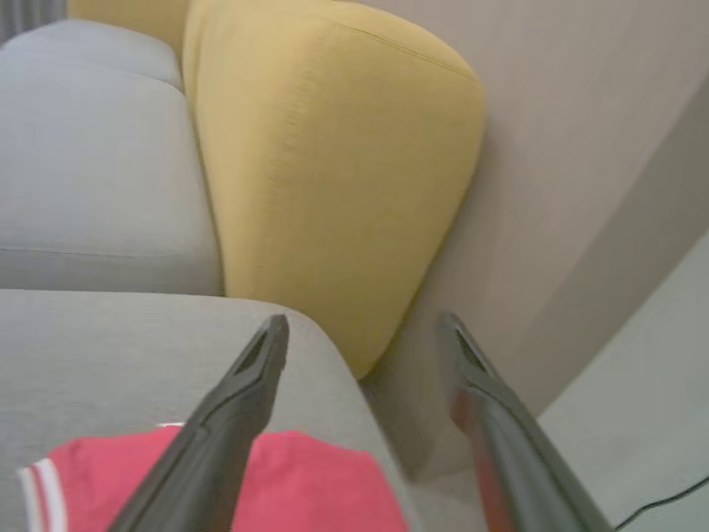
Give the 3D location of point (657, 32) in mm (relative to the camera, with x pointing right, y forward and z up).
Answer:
(292, 353, 225)

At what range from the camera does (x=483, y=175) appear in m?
0.531

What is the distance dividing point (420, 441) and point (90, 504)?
57.1 cm

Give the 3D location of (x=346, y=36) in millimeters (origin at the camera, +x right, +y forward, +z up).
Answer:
(-9, 387, 233)

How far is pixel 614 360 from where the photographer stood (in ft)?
1.925

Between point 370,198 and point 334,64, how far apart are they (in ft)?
0.495

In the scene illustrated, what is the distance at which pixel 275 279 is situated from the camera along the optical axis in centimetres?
50.4

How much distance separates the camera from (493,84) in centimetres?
52.1

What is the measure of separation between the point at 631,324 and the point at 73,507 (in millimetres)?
711

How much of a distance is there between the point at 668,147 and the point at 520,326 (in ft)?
0.807

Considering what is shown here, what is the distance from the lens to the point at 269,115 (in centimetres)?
43.1

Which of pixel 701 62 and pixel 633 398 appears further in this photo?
pixel 633 398

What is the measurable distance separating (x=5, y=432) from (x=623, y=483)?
0.805 m

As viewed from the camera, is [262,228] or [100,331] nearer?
[100,331]

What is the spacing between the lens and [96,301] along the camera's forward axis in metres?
0.340

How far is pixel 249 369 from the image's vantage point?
0.278 feet

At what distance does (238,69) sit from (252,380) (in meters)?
0.649

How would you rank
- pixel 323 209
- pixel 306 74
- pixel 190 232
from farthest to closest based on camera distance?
pixel 190 232, pixel 323 209, pixel 306 74

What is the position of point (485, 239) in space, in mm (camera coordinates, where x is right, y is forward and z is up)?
(187, 524, 37)

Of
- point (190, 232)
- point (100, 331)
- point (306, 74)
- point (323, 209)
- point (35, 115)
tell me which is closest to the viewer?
point (100, 331)

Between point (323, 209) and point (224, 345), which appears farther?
point (323, 209)

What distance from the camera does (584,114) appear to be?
41.2cm

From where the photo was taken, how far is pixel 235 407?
7.4 centimetres
